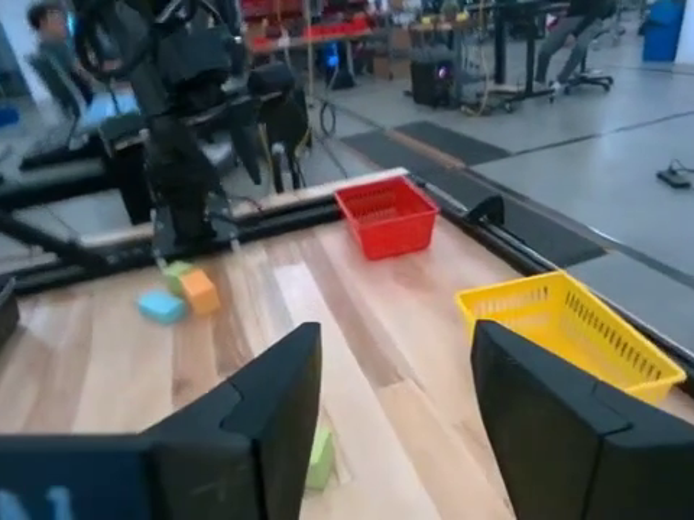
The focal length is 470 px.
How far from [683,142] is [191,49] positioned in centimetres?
411.6

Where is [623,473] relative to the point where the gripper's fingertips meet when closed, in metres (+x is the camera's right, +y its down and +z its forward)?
(0.020, 0.006, -0.056)

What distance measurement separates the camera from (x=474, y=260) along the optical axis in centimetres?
59.6

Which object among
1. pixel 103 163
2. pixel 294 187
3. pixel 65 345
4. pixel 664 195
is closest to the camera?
pixel 65 345

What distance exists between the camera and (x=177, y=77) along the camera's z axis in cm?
42.2

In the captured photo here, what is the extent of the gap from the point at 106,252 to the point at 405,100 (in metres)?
5.06

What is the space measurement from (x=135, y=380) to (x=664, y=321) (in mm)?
1933

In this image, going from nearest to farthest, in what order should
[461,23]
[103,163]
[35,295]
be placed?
[35,295], [103,163], [461,23]

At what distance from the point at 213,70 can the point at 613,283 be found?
2076mm

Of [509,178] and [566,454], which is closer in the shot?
[566,454]

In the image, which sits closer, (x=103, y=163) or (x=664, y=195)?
(x=103, y=163)

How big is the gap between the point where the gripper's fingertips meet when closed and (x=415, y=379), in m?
0.33

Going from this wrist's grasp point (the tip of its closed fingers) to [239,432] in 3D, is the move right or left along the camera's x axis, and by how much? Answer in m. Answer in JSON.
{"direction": "left", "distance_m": 0.026}

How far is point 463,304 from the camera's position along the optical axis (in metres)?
0.43

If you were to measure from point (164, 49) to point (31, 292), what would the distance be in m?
0.43

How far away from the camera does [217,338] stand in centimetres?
51.6

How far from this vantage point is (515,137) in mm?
4025

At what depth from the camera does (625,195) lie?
277.4cm

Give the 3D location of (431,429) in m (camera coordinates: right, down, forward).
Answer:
(0.068, 0.136, 0.372)

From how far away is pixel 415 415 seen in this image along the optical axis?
386 mm

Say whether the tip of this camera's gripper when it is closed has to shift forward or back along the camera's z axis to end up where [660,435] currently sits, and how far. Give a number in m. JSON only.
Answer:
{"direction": "back", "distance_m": 0.053}

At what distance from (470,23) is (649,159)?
2421mm

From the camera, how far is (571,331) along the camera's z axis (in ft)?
1.39

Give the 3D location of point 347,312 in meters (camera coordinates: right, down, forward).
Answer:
(0.001, 0.060, 0.528)

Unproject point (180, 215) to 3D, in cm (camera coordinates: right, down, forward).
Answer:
(-24.1, -6.4, 67.8)

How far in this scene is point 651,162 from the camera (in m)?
3.18

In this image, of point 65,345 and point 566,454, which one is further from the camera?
point 65,345
